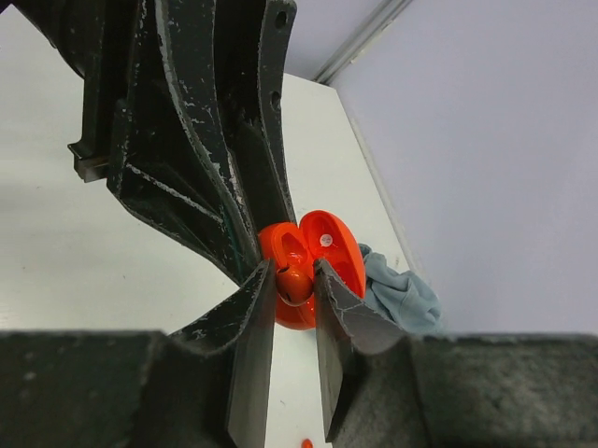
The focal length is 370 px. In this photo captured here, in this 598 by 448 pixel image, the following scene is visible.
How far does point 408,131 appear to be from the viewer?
2.469ft

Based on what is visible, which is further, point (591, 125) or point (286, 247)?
point (591, 125)

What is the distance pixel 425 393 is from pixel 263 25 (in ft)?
0.482

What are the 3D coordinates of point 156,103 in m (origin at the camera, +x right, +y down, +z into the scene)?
(-0.055, -0.047, 0.140)

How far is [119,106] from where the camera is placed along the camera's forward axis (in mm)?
137

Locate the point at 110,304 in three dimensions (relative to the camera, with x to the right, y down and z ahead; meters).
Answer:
(-0.198, 0.084, 0.382)

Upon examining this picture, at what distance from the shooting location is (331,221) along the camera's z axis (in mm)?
158

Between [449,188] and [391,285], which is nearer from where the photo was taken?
[391,285]

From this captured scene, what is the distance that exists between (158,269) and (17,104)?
0.804ft

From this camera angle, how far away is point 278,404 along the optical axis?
1.477ft

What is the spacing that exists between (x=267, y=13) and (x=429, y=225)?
2.145 feet

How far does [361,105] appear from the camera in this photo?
841 millimetres

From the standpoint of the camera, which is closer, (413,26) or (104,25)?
(104,25)

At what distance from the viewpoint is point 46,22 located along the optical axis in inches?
6.09

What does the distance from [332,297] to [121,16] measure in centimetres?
11.8

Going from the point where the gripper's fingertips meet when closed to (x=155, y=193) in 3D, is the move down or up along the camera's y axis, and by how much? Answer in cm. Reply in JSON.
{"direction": "up", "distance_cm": 3.1}

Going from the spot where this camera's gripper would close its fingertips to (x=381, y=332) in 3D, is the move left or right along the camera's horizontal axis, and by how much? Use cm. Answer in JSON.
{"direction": "right", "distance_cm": 1.9}

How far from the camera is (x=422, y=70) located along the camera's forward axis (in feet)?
2.375

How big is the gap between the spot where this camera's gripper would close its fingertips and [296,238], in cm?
1.4

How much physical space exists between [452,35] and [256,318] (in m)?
0.757

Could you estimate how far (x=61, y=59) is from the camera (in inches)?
18.44

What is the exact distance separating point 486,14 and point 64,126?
2.251 feet

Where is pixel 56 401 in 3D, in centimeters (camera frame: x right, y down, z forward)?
(-2.1, 1.5, 3.1)

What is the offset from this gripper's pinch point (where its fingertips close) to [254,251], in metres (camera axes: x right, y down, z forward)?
(-0.016, -0.006, 0.001)

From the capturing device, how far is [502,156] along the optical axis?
622 millimetres

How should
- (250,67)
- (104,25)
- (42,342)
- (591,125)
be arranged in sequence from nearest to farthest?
(42,342)
(104,25)
(250,67)
(591,125)

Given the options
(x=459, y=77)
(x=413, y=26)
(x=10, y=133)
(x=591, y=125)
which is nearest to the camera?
(x=10, y=133)
